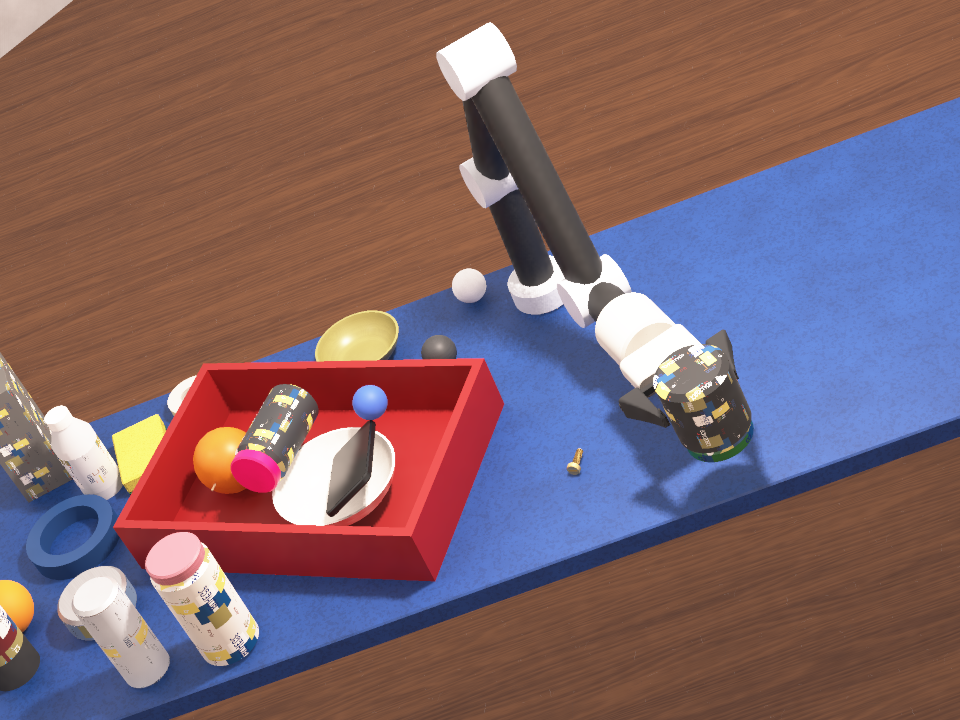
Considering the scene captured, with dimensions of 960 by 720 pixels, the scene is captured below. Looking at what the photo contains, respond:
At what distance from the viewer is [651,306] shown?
185.5 centimetres

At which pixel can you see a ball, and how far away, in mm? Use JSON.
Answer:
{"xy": [469, 285], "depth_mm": 2165}

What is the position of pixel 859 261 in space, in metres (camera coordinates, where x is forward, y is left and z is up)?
(2.021, -0.435, 0.113)

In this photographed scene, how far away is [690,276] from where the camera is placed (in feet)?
6.881

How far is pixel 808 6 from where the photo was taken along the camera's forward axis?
3782 millimetres

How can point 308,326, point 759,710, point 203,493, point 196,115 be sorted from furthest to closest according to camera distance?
1. point 196,115
2. point 308,326
3. point 759,710
4. point 203,493

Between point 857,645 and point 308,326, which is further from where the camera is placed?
point 308,326

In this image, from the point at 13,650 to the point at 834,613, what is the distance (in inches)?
48.87

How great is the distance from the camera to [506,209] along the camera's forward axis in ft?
6.706

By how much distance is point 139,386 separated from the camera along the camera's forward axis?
3.577 meters

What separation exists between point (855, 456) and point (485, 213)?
6.191 feet

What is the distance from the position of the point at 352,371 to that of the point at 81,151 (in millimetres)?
2491

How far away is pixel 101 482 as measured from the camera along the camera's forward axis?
2.132 metres

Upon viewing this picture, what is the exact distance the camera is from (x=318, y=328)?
11.559ft

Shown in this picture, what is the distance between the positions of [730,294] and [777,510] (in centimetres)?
82.8

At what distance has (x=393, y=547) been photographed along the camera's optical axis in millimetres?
1852

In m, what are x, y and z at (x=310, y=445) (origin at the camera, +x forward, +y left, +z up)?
(2.035, 0.196, -0.099)

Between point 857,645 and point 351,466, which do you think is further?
point 857,645
